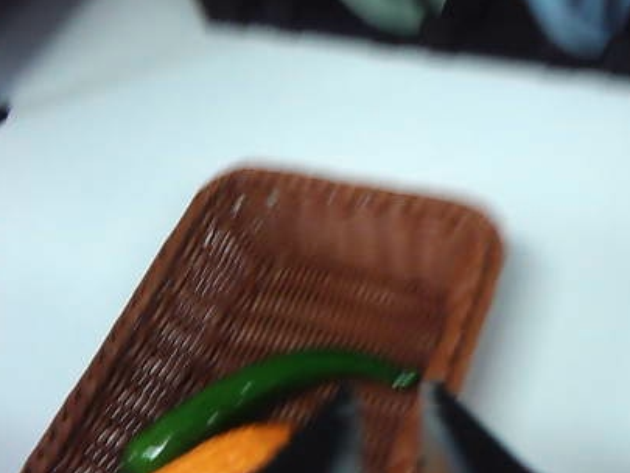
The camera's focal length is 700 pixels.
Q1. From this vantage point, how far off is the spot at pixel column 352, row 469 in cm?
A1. 10.7 cm.

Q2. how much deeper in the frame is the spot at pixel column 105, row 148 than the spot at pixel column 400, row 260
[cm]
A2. 18.7 cm.

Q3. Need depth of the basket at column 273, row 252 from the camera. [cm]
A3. 46.4 cm.

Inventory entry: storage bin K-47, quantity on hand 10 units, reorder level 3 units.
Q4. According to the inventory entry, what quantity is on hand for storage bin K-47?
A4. The quantity on hand is 10 units.

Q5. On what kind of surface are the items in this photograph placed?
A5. They are placed on a plain white surface.

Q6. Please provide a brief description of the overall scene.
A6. A brown woven basket rests on a white surface and holds a long, curved, glossy green item beside an orange one. Dark gripper fingers appear blurred at the bottom edge. A dark area with blurred green and blue shapes is visible along the top.

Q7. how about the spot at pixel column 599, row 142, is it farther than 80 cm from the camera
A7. Nope.

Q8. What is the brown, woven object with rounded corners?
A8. A basket

